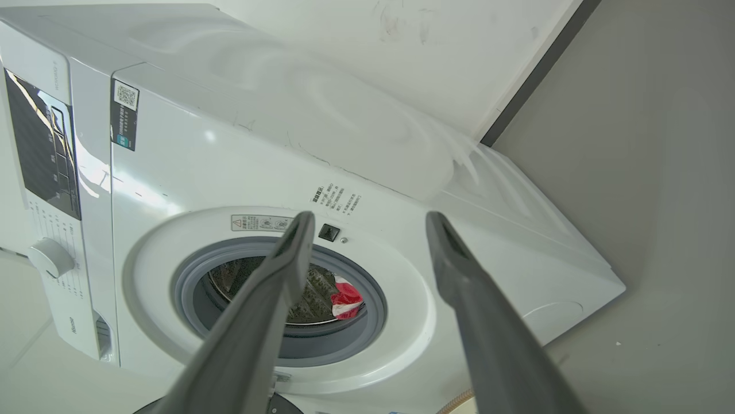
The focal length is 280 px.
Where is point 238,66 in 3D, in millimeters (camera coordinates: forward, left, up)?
(392, 176, 190)

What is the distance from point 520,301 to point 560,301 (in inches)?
2.69

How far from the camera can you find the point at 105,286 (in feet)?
1.33

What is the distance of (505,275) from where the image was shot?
393 millimetres

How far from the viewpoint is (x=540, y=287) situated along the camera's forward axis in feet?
1.35

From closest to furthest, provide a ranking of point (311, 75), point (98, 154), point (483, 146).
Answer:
point (98, 154), point (311, 75), point (483, 146)

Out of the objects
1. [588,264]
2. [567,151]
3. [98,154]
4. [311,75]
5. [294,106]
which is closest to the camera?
[98,154]

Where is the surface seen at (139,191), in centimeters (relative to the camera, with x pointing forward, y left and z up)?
(31.0, 25.0, 1.3)

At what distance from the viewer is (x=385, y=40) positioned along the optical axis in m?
0.76

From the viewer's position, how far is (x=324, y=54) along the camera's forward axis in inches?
30.57

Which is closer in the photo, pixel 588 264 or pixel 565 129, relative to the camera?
pixel 588 264

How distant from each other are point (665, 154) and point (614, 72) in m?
0.25

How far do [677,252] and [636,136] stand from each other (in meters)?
0.23

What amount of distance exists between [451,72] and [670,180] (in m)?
0.56

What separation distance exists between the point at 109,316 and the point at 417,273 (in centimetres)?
50.1

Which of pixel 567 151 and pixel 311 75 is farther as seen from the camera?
pixel 567 151

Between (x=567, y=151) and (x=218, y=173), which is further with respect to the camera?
(x=567, y=151)

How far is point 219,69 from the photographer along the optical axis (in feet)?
1.15

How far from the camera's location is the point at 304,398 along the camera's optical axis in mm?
616

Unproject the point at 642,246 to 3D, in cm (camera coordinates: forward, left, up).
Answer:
(45.2, -45.8, -7.2)

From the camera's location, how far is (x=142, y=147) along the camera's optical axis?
27.9cm

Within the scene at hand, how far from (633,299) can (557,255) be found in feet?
0.60

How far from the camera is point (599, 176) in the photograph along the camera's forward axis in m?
0.56
